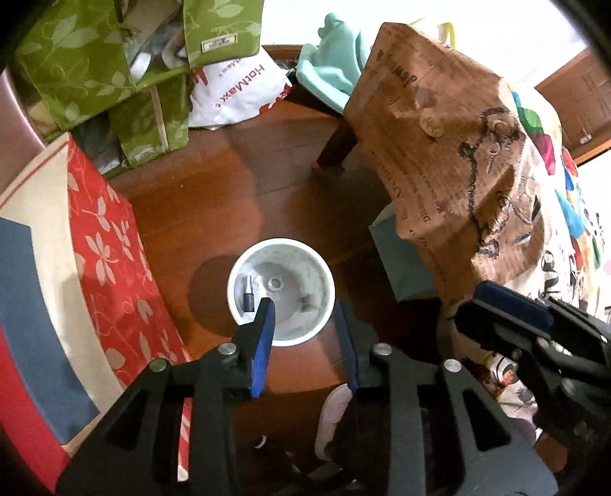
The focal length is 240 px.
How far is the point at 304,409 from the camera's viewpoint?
1.677 feet

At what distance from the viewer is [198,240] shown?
0.539 m

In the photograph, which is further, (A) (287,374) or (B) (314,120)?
(B) (314,120)

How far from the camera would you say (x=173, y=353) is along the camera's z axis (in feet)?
1.203

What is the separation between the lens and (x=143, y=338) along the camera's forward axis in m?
0.280

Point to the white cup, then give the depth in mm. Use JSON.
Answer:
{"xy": [281, 292], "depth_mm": 549}

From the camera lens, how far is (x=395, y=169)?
1.217ft

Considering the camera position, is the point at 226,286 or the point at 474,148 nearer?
the point at 474,148

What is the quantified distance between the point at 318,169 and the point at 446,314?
52.3cm

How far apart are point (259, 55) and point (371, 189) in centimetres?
53.1

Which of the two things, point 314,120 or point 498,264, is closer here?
point 498,264

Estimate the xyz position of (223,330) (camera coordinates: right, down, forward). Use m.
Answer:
(-0.194, 0.202, 0.509)

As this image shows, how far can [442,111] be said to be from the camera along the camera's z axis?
26.6cm

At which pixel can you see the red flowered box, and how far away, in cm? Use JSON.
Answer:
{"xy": [111, 244], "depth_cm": 29.3}

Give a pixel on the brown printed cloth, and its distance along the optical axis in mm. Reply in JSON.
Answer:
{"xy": [451, 145], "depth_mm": 274}

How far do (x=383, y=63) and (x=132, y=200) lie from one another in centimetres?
66.5

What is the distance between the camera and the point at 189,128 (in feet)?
1.930

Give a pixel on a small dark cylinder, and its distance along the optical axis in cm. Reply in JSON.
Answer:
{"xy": [247, 295], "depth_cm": 52.1}

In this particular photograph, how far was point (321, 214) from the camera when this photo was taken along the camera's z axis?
0.649 m

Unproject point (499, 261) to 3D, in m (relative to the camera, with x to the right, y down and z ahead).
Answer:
(0.297, 0.024, 0.267)

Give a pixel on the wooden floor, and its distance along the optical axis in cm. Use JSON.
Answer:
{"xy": [214, 183], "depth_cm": 58.1}

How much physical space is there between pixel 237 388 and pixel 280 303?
0.486 meters
